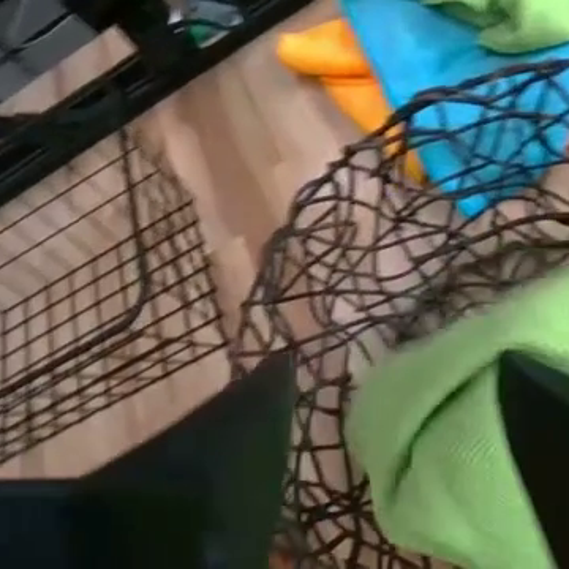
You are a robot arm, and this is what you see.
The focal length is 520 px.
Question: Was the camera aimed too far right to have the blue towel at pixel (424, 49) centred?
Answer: no

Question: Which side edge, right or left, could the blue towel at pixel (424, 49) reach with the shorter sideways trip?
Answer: right

